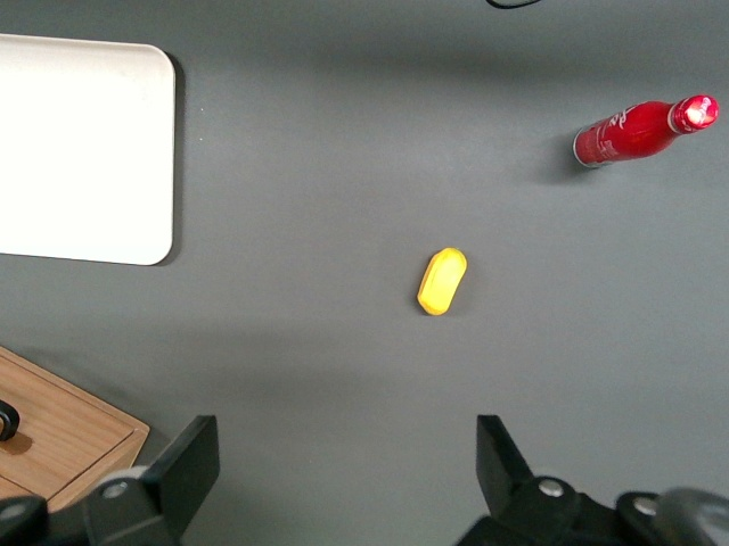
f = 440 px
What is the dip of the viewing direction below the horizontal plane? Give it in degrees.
83°
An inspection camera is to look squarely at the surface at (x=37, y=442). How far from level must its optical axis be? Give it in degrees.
13°
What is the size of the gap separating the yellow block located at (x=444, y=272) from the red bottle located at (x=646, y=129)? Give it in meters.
0.171 m
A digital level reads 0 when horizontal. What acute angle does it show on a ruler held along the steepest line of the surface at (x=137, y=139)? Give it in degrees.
0°
